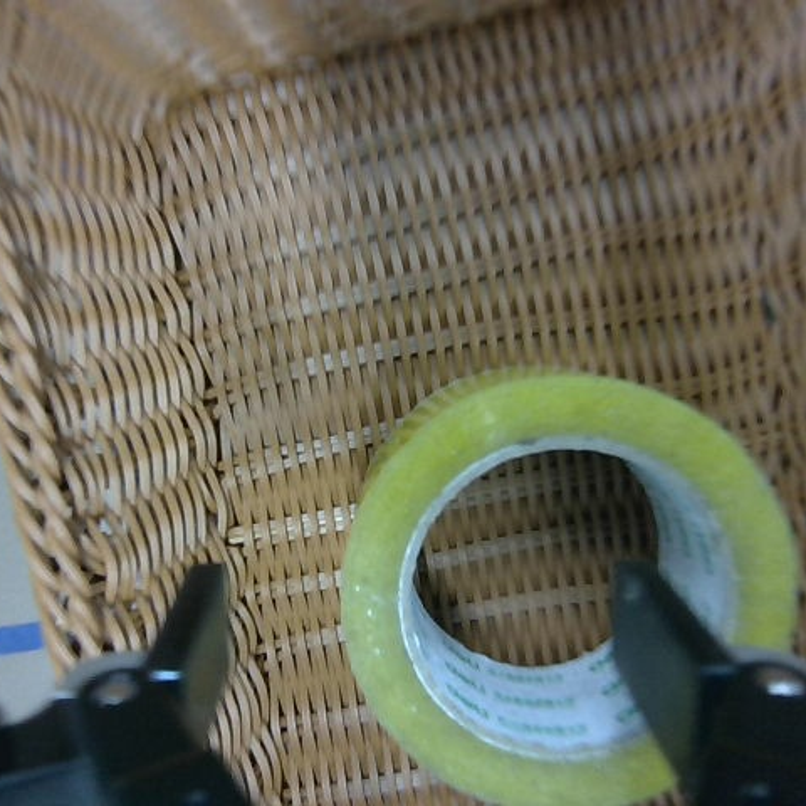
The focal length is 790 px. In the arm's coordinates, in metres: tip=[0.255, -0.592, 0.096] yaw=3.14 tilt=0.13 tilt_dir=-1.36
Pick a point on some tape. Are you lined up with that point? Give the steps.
Tape: at (512, 734)
Where the gripper would land: (420, 576)
Error right in the picture ≈ 0.021 m
Error up in the picture ≈ -0.040 m
Picture right, in the arm's axes = (cos(yaw), sin(yaw)) = (cos(3.14), sin(3.14)) = (-1.000, 0.002)
Picture up, in the arm's axes = (-sin(yaw), cos(yaw)) = (-0.002, -1.000)
Move = error right * picture right + error up * picture up = 0.021 * (-1.000, 0.002) + (-0.040) * (-0.002, -1.000) = (-0.021, 0.040) m
Target = tip + move = (0.255, -0.592) + (-0.021, 0.040) = (0.234, -0.552) m
Length of the move = sqrt((-0.021)^2 + 0.040^2) = 0.045 m
Lined up (within 0.02 m)? 0.045 >= 0.02, so no
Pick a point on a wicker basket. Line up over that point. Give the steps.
Wicker basket: at (240, 227)
Where the gripper would land: (420, 576)
Error right in the picture ≈ -0.049 m
Error up in the picture ≈ 0.083 m
Picture right, in the arm's axes = (cos(yaw), sin(yaw)) = (cos(3.14), sin(3.14)) = (-1.000, 0.002)
Picture up, in the arm's axes = (-sin(yaw), cos(yaw)) = (-0.002, -1.000)
Move = error right * picture right + error up * picture up = -0.049 * (-1.000, 0.002) + 0.083 * (-0.002, -1.000) = (0.049, -0.083) m
Target = tip + move = (0.255, -0.592) + (0.049, -0.083) = (0.304, -0.675) m
Length of the move = sqrt(0.049^2 + (-0.083)^2) = 0.096 m
Lined up already (within 0.02 m)? 0.096 >= 0.02, so no
